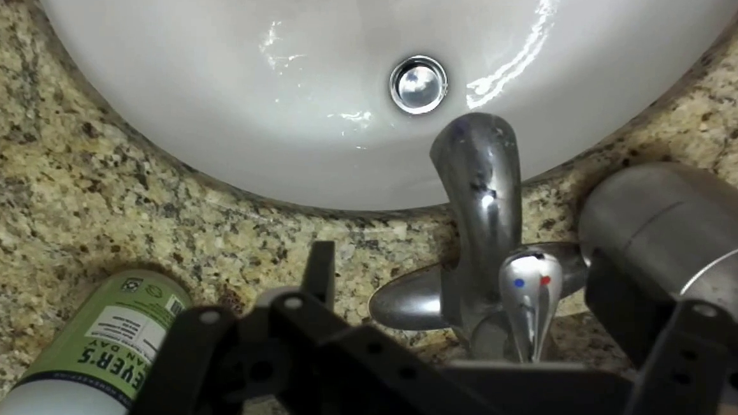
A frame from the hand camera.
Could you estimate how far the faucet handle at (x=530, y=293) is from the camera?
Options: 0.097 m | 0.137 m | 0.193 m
0.193 m
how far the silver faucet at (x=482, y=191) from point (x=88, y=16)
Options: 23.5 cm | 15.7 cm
23.5 cm
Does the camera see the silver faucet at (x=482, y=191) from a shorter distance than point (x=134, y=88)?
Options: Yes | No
Yes
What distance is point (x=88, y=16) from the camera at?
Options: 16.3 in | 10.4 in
10.4 in
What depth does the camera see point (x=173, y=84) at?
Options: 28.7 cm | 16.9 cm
28.7 cm
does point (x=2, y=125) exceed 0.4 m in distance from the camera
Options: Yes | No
No
